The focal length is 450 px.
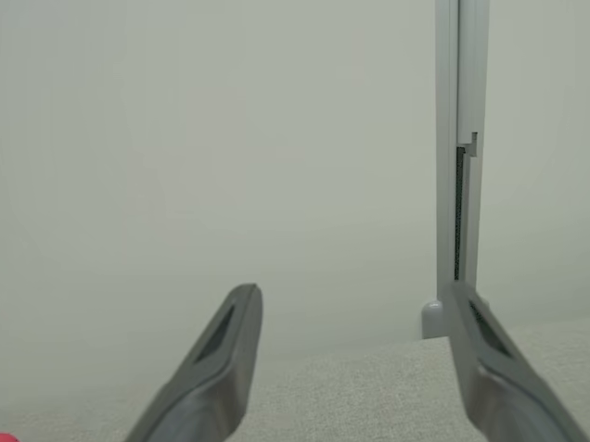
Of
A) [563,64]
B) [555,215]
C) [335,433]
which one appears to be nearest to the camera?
[335,433]

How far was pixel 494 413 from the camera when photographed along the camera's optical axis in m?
0.072

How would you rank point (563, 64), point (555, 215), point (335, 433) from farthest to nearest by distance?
point (555, 215) > point (563, 64) > point (335, 433)

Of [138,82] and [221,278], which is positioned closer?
[138,82]

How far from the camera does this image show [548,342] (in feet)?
1.180

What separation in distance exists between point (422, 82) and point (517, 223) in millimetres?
262

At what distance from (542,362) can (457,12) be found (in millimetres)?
471

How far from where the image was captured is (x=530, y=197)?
65.9cm

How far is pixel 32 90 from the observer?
24.91 inches

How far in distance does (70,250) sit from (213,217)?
209mm

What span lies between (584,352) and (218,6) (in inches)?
22.07

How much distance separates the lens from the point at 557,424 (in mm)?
61

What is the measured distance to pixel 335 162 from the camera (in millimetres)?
653

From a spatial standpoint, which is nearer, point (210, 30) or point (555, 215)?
point (210, 30)

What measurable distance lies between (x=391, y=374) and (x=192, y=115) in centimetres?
44.0

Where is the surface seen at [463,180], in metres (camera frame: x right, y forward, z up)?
(0.252, 0.665, 0.062)

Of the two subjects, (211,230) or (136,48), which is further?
(211,230)

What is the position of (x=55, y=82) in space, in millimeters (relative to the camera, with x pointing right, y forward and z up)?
(-296, 630, 172)

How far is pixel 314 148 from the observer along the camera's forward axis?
64.8cm

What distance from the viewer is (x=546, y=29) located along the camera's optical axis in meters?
0.591

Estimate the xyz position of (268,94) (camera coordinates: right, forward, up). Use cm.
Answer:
(-3.2, 62.8, 16.6)

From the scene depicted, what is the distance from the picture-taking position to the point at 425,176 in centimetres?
65.6

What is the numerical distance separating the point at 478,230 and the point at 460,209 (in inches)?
1.66
